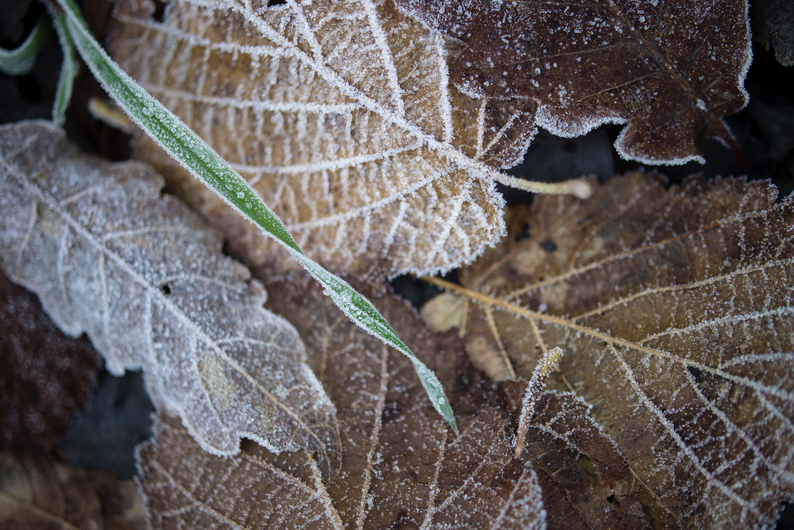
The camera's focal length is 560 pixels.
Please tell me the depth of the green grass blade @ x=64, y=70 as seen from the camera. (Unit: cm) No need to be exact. 11 cm.
